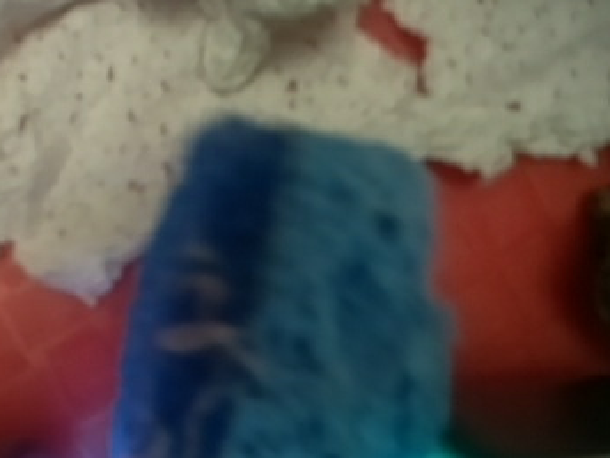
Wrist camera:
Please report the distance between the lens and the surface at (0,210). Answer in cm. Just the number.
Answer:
5.9
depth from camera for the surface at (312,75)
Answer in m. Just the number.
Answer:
0.064
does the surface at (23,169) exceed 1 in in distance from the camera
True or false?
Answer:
True.
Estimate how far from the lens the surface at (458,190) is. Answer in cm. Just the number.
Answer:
6.8
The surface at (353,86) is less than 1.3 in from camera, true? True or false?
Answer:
False.
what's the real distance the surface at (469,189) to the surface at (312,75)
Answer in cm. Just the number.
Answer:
2.1
